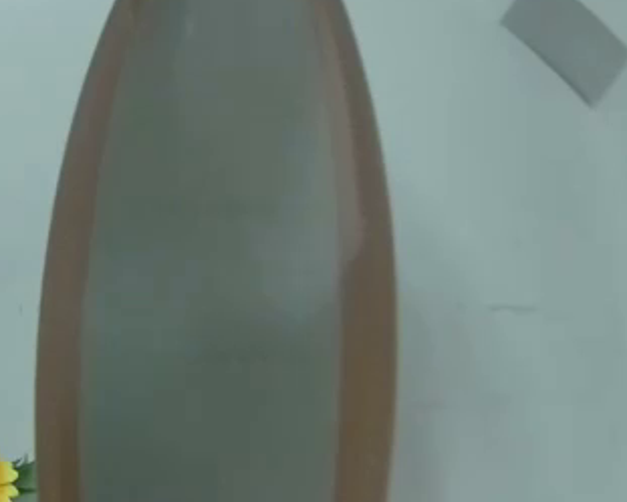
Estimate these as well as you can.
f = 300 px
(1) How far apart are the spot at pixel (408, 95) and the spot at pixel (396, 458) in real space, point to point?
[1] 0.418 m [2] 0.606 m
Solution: 1
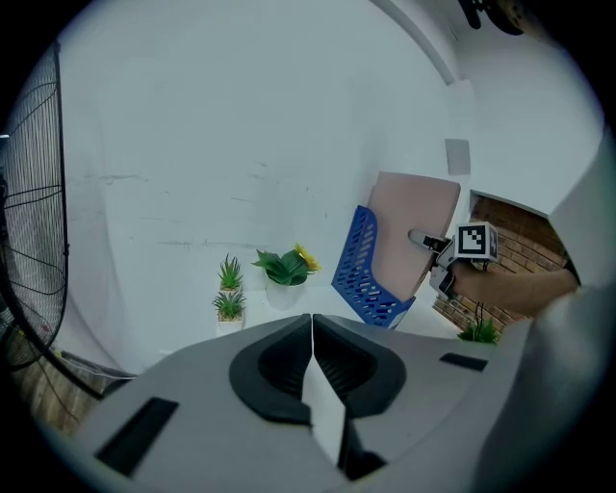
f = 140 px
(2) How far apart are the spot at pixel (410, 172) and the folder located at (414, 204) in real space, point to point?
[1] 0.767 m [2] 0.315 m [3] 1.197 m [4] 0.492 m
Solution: 2
